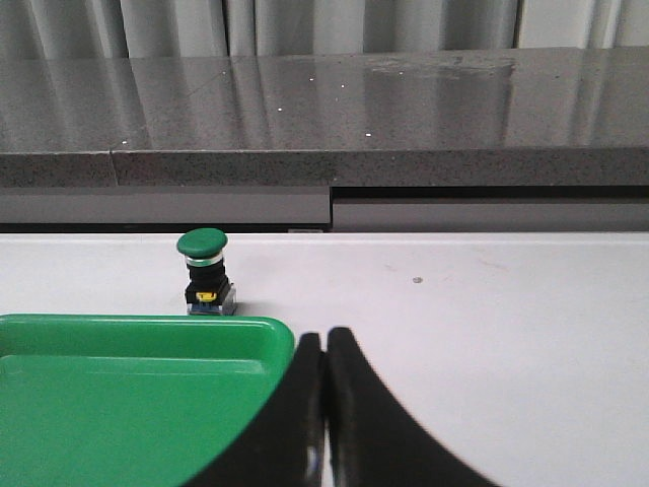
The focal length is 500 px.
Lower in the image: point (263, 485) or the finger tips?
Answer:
point (263, 485)
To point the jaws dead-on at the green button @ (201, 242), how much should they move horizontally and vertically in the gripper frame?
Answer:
95 mm left, 71 mm down
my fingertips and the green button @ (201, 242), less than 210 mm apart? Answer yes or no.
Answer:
no
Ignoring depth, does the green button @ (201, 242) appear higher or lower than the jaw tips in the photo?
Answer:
higher
